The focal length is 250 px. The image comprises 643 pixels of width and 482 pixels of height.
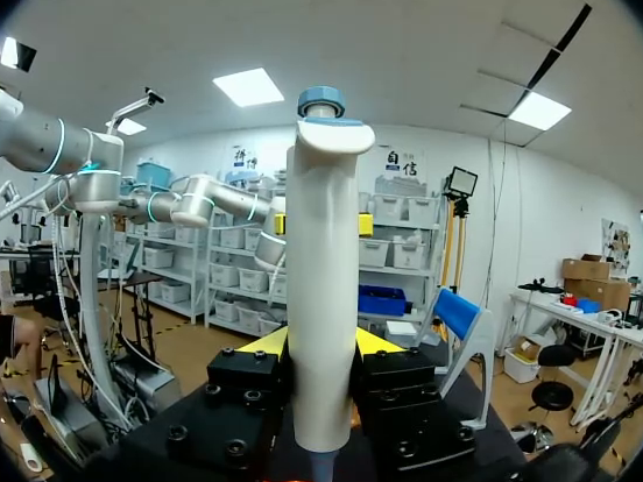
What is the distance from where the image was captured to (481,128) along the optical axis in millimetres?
2237

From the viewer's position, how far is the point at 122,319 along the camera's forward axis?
6.915ft

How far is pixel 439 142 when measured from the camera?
8.333ft

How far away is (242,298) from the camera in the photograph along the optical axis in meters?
2.767

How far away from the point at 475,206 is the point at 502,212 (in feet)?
1.315

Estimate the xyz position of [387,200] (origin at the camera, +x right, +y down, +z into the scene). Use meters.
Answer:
(0.598, -0.366, 2.162)

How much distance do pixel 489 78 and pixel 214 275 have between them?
3337 millimetres

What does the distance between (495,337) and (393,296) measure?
5.164 ft

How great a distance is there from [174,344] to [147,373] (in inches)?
47.14

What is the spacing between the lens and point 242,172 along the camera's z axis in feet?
9.989

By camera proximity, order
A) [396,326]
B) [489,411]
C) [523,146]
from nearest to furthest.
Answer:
[489,411]
[396,326]
[523,146]

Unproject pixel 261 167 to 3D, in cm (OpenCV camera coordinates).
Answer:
(-77.2, -95.1, 300.0)

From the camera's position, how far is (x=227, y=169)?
122.26 inches

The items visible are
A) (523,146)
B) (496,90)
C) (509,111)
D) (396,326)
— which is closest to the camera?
(396,326)

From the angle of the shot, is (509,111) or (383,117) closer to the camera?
(509,111)

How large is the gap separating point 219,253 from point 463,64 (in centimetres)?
337.5

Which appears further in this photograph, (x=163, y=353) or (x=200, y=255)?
(x=200, y=255)

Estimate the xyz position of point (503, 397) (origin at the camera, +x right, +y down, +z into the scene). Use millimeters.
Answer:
(1486, 1282, 1271)

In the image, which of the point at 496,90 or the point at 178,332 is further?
the point at 178,332

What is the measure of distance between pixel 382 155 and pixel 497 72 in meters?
1.652

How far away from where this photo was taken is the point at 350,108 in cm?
246.5

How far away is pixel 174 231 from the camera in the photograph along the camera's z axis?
2.909 metres

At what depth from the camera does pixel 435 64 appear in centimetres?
146.0
